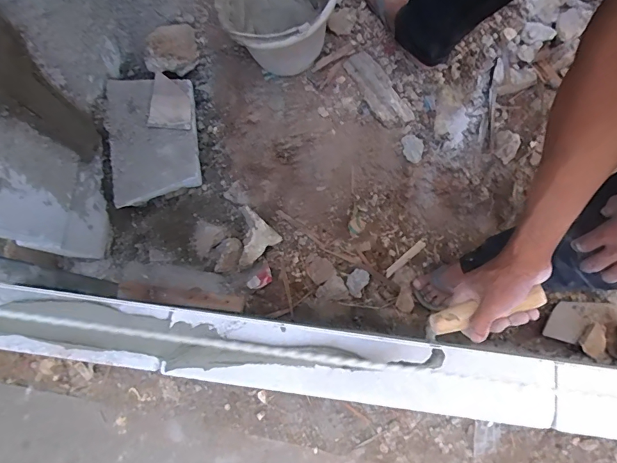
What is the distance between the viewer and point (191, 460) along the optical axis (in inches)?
64.73

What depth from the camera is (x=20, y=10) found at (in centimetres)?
67.1

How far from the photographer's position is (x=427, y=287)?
3.320 ft

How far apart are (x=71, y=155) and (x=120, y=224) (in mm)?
240

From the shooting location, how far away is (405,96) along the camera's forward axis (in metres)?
0.92

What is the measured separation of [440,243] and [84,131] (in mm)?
878

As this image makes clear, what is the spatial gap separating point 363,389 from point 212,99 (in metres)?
0.76

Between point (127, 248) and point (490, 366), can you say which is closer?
point (490, 366)

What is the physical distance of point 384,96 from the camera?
3.007 feet

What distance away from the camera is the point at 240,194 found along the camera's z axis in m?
1.03

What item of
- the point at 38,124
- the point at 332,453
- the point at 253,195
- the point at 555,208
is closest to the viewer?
the point at 555,208

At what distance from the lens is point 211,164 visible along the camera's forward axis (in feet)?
3.38

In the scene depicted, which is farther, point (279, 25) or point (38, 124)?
point (279, 25)

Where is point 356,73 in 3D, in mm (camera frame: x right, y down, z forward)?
(109, -358, 921)

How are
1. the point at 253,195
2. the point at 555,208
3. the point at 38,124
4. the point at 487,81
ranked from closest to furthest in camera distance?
1. the point at 555,208
2. the point at 38,124
3. the point at 487,81
4. the point at 253,195

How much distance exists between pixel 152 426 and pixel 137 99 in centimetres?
135.0

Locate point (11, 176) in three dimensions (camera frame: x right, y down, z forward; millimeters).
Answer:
(-510, -95, 699)

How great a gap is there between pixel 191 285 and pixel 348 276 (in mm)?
398

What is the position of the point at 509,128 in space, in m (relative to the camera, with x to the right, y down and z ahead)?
(0.442, -0.228, 0.898)

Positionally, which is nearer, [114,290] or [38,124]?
[38,124]

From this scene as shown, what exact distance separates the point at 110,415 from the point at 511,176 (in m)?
1.72

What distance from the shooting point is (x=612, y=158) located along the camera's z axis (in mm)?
398

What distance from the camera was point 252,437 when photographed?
1.69m
